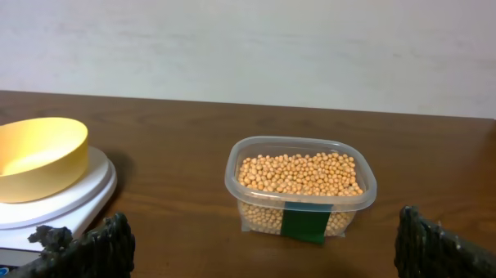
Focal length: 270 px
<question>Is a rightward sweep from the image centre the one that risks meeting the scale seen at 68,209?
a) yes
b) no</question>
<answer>b</answer>
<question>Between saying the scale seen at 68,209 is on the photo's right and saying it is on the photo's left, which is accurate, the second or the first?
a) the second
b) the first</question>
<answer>a</answer>
